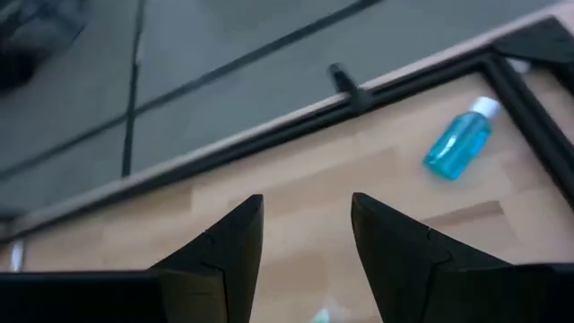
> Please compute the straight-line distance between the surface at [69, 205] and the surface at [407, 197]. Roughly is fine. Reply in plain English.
Straight-line distance, the surface at [69, 205] to the surface at [407, 197]: 53 cm.
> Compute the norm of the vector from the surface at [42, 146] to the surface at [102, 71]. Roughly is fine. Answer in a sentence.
As the crow flies, the surface at [42, 146] to the surface at [102, 71] is 71 cm.
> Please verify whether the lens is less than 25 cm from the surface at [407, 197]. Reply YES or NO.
NO.
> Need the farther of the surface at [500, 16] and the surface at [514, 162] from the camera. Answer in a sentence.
Of the surface at [500, 16] and the surface at [514, 162], the one sitting further away is the surface at [500, 16].
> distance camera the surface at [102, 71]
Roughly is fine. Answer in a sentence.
The z-distance from the camera to the surface at [102, 71] is 224 cm.
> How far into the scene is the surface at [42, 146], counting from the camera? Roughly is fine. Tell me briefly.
The depth of the surface at [42, 146] is 215 cm.
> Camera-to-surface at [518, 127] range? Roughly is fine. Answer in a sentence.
In camera coordinates, the surface at [518, 127] has a depth of 29 cm.
